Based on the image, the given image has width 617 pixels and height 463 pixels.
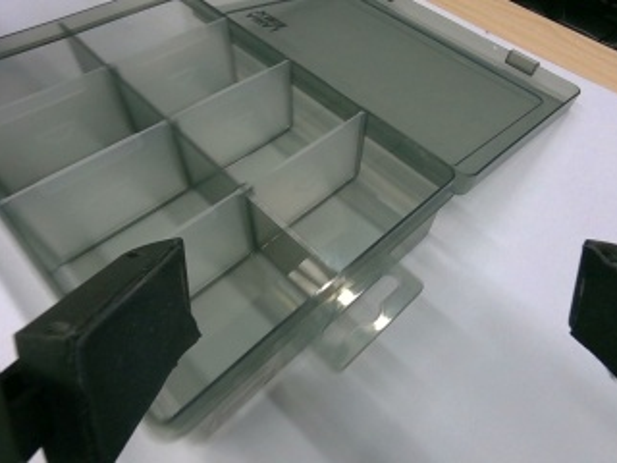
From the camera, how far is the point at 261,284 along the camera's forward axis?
0.175 meters

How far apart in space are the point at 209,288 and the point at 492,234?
12.9cm

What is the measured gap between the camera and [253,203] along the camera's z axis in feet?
0.496

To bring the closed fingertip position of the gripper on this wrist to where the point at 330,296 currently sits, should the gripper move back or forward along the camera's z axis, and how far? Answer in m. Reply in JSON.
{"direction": "forward", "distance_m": 0.019}

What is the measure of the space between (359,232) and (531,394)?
0.094 metres

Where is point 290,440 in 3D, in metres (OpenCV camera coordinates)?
(-0.006, 0.071, 0.142)

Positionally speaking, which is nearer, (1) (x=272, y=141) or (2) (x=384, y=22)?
(1) (x=272, y=141)

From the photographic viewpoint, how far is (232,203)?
15.0cm

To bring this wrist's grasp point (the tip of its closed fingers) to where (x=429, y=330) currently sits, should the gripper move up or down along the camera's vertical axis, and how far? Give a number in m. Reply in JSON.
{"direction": "down", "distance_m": 0.033}

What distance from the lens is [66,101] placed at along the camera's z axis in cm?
18.9

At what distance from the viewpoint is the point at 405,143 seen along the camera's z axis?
0.168 m

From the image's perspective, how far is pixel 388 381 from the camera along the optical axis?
153 millimetres

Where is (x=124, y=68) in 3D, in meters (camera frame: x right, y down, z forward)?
(-0.083, -0.074, 0.198)

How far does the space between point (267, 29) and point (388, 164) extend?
140 mm

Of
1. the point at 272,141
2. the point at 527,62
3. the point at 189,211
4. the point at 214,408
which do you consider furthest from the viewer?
the point at 527,62

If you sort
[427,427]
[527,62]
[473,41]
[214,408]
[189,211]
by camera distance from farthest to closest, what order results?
[473,41]
[527,62]
[189,211]
[427,427]
[214,408]

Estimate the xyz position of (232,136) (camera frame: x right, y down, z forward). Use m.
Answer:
(-0.036, -0.045, 0.202)

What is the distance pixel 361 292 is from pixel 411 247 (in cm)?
5.7

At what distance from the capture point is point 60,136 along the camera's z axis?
0.646ft

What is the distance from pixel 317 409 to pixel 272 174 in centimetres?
8.6

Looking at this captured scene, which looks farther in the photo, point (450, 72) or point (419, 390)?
point (450, 72)

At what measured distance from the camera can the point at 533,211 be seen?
0.197m

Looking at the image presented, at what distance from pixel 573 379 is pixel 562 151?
0.129 m

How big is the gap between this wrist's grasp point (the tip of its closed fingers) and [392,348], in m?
0.063

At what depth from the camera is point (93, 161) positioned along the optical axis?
160mm

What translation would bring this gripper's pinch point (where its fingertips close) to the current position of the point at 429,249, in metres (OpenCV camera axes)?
(0.036, 0.002, 0.074)
